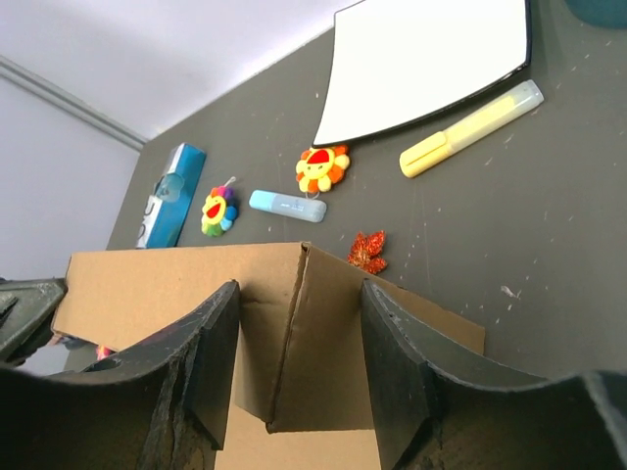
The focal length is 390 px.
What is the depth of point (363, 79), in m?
0.414
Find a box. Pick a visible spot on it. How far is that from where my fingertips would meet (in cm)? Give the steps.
Where the fingertips would meet: pixel (303, 290), depth ≈ 14.9 cm
Box: pixel (301, 381), depth ≈ 12.8 cm
Ahead = object depth - fingertip depth = 12.8 - 14.9 = -2.1 cm
Right of the fingertips ≈ 0.0 cm
Down from the fingertips ≈ 2.8 cm
Straight-line distance = √(ahead² + right² + down²) = √((-2.1)² + 0.0² + 2.8²) = 3.5 cm
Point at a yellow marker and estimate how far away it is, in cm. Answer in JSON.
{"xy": [523, 97], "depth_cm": 28.5}
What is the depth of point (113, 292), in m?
0.232
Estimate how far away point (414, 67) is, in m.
0.370
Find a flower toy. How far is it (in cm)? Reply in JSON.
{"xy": [320, 166], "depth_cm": 40.2}
